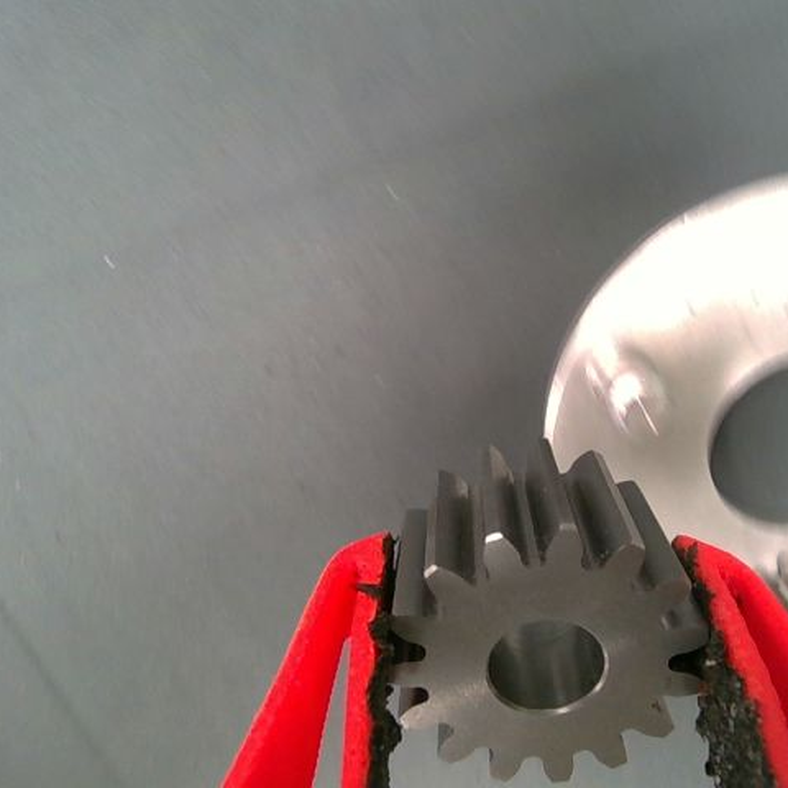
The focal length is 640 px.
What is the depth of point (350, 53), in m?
0.150
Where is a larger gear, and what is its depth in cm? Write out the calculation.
Pixel: (544, 608)
Endpoints: (393, 611), (696, 611)
Apparent span = 696 - 393 = 303 px
True span ≈ 3.8 cm
Distance from the camera = focal length × true span / apparent span = 640 × 3.8 / 303 = 8.0 cm
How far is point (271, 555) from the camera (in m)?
0.195
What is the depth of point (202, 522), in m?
0.192
